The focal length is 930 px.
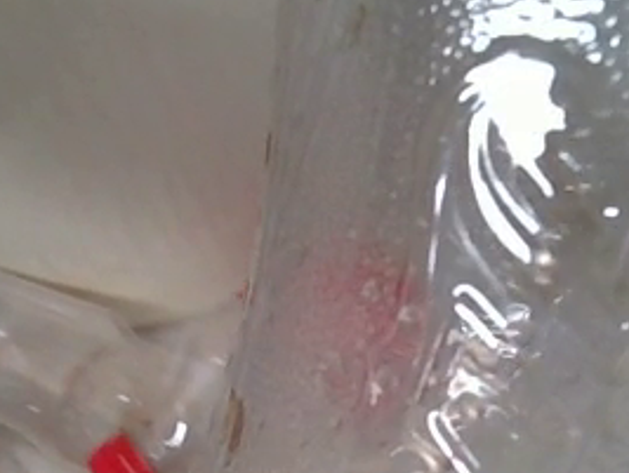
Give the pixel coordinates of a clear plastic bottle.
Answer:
(507, 337)

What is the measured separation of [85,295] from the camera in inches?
16.29

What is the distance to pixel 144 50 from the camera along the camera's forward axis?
1.043 ft

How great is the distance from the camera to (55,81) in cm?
31.5

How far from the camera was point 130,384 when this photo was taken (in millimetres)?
380

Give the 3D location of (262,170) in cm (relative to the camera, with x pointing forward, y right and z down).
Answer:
(38.0, -2.1, -2.5)

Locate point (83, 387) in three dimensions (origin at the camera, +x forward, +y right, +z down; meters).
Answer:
(0.363, -0.091, 0.060)

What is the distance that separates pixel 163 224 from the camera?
1.239 ft

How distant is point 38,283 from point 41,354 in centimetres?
5.3

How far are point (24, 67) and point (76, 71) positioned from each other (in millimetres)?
16

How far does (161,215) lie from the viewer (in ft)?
1.222

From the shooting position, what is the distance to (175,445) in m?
0.339

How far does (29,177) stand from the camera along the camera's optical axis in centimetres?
34.9
